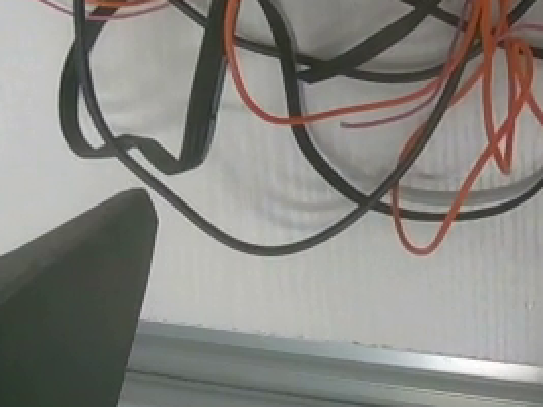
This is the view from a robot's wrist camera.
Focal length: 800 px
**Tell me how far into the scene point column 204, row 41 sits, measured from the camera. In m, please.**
Roughly 0.197 metres.

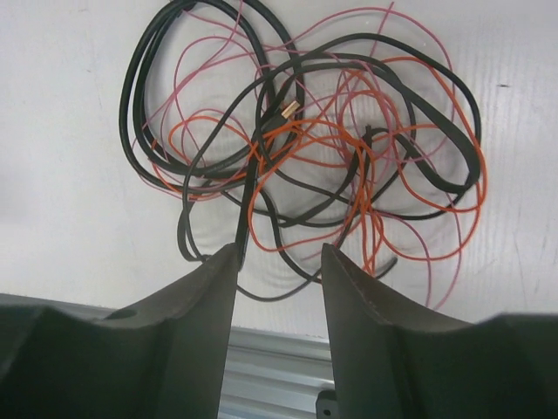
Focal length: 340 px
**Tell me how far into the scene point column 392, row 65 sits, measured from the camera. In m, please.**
Roughly 0.202 metres.

